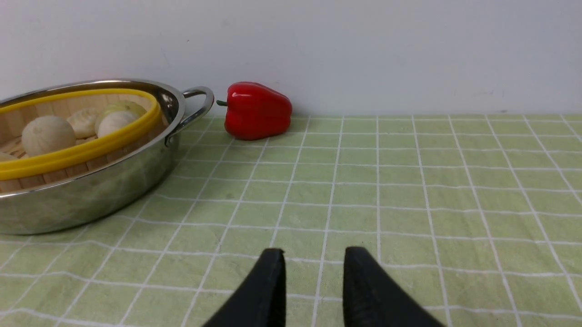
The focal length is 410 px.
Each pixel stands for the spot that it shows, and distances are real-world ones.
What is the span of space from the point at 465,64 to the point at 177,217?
1.303 feet

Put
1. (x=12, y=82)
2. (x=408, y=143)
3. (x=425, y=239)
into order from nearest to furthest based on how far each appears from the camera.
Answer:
(x=425, y=239) → (x=408, y=143) → (x=12, y=82)

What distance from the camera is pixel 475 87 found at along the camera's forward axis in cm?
54.4

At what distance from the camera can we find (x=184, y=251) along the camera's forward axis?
37.4 cm

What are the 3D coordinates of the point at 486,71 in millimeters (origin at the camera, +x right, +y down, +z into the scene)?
(238, -127, 530)

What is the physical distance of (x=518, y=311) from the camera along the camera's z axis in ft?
0.964

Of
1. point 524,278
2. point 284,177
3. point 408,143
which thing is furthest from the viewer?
point 408,143

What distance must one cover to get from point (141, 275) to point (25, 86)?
460mm

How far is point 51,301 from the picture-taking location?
33.4 cm

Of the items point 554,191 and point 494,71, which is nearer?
point 554,191

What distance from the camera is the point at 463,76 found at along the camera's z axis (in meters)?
0.538

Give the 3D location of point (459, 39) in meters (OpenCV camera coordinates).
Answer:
(0.197, -0.162, 0.512)

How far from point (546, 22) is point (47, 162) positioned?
0.551m

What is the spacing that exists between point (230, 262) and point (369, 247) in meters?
0.122

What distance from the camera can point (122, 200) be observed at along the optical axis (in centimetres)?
41.5

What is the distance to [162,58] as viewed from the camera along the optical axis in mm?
582

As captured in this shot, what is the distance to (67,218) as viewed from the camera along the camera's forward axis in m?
0.387

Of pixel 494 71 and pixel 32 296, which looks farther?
pixel 494 71

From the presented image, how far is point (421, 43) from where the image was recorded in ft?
1.707

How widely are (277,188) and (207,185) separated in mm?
81

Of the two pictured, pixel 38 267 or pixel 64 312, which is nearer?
pixel 64 312

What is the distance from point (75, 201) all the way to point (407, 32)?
0.417 metres

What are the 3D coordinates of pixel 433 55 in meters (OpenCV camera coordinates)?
(0.170, -0.148, 0.527)
